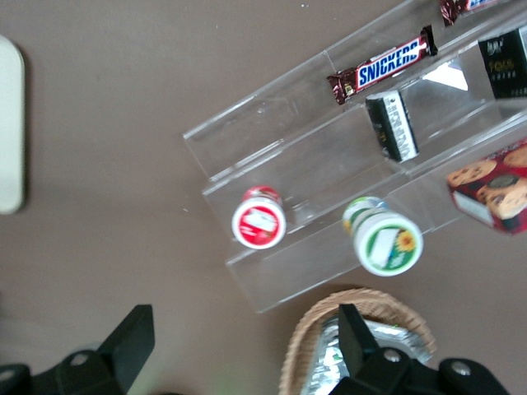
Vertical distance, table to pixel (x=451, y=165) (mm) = 146
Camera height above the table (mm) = 490
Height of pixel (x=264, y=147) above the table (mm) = 0
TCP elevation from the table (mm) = 353
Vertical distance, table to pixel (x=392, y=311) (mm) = 33
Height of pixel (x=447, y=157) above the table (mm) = 145
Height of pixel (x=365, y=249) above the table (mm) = 230
